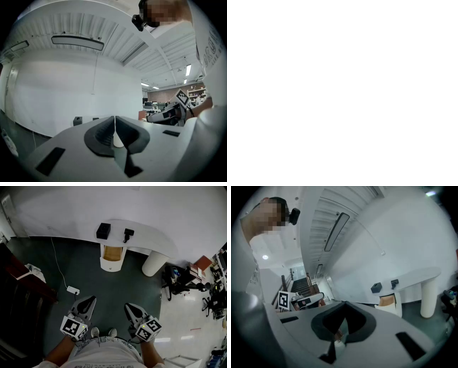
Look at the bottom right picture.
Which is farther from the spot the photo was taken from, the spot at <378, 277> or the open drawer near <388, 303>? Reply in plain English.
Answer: Between the spot at <378, 277> and the open drawer near <388, 303>, the greater distance from the camera belongs to the spot at <378, 277>.
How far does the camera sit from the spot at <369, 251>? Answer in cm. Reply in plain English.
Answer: The estimated depth of the spot at <369, 251> from the camera is 114.9 cm.
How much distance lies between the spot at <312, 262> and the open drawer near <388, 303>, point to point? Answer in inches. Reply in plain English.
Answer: Straight-line distance, the spot at <312, 262> to the open drawer near <388, 303>: 122.7 in.
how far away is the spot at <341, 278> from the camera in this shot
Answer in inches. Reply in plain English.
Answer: From the viewpoint of this photo, the spot at <341, 278> is 96.6 in away.
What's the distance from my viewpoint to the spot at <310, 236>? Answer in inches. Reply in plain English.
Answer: The spot at <310, 236> sits 44.9 in from the camera.
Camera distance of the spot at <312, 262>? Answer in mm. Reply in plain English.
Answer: From the lens, the spot at <312, 262> is about 2400 mm away.
